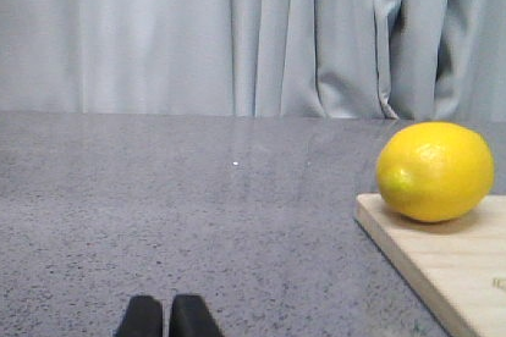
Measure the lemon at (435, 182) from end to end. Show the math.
True span ~ 6.7 cm
Edge pixels: (435, 121), (435, 222)
Span in the image = 222 - 121 = 101 px
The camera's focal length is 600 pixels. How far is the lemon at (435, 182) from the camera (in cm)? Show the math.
Distance = focal length * true span / span in the image = 600 * 6.7 / 101 = 39.8 cm
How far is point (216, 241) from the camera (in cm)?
41.0
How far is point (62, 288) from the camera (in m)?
0.346
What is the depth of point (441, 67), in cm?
75.5
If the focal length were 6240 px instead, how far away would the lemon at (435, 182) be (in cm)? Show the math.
Distance = focal length * true span / span in the image = 6240 * 6.7 / 101 = 413.9 cm
